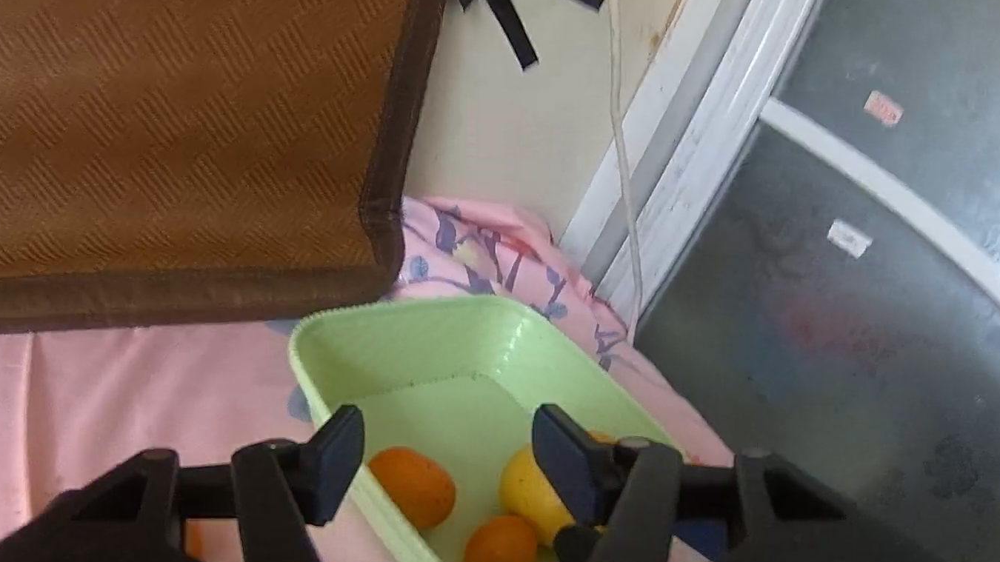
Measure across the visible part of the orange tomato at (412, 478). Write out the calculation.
True span ~ 3.9 cm
Opposite edges: (387, 449), (446, 518)
Span in the image = sqrt((446 - 387)**2 + (518 - 449)**2) = 91 px
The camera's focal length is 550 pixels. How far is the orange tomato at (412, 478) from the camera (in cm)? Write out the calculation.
Distance = focal length * true span / span in the image = 550 * 3.9 / 91 = 23.6 cm
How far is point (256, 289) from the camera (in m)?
0.342
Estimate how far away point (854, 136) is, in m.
0.377
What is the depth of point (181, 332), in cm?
29.4
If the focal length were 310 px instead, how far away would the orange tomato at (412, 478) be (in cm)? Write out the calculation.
Distance = focal length * true span / span in the image = 310 * 3.9 / 91 = 13.3 cm
